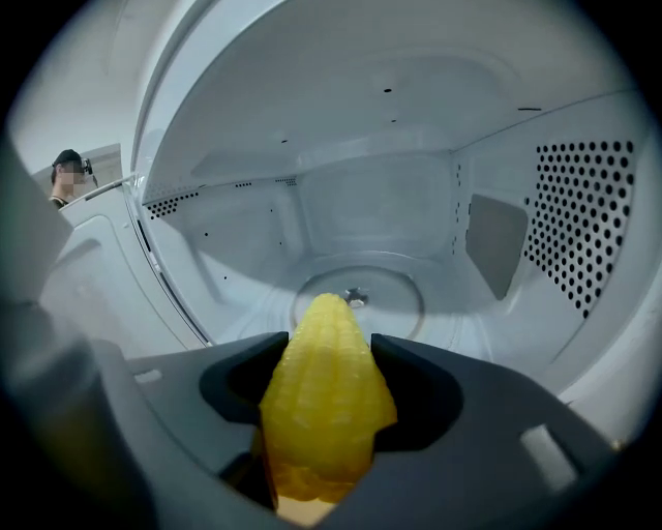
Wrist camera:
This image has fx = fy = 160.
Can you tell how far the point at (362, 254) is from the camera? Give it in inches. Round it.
12
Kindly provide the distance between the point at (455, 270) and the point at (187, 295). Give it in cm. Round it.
34
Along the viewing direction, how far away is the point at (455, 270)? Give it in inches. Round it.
7
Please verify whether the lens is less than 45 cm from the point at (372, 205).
Yes.
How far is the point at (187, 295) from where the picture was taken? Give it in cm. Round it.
13
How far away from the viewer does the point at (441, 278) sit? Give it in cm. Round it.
20
